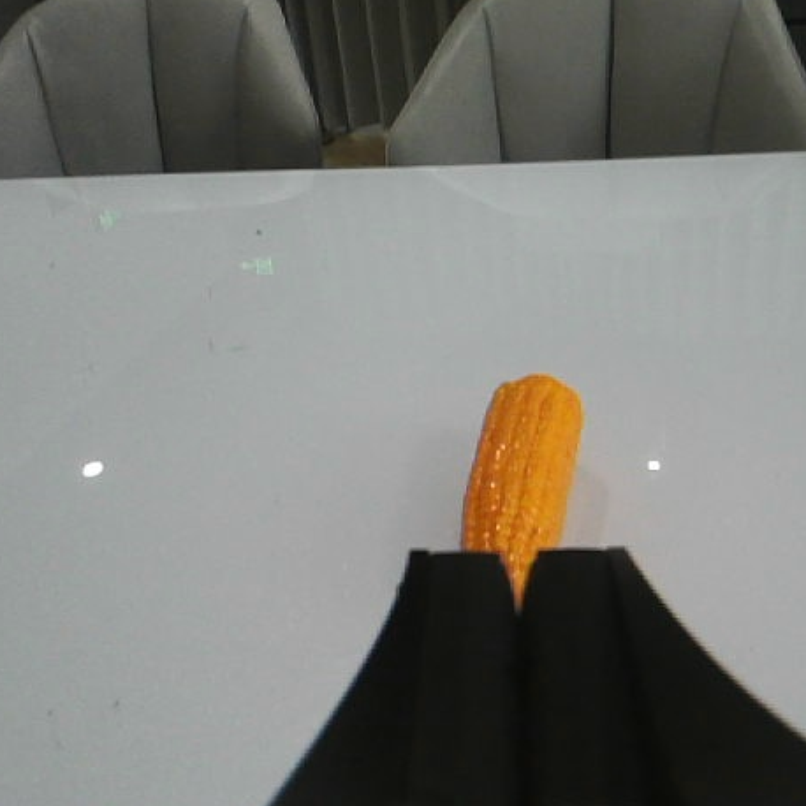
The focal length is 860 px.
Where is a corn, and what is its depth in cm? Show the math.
Location: (523, 463)
Edges: (469, 476), (568, 496)
Size in the image = sqrt((568 - 469)^2 + (496 - 476)^2) = 101 px
Actual size ≈ 4.2 cm
Depth = focal length * actual size / size in the image = 860 * 4.2 / 101 = 35.8 cm
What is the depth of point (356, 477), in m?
0.43
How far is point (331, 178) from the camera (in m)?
0.88
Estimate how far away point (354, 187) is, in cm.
84.7
